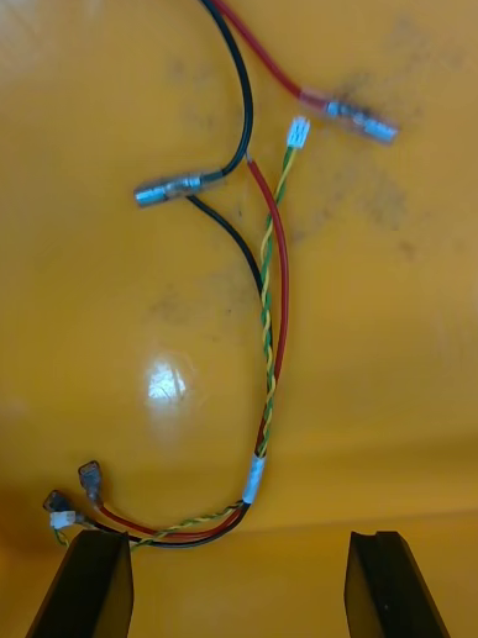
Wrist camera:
Q1. Can you tell if the point at 273,559 is more than 12 cm away from the camera?
A1. yep

Q2. Need depth of the point at 87,242 from the camera. Report lengths in centimetres.
A2. 12.9

Q3. Depth-wise, which is further back, the point at 12,77 or the point at 151,249?
A3. point at 151,249

Q4. For the point at 404,422 and the point at 436,8, whose distance to the camera is larger?
A4. point at 404,422

Q5. Find the distance between the point at 294,172 and the camera. Report lengths in centimetres.
A5. 11.6

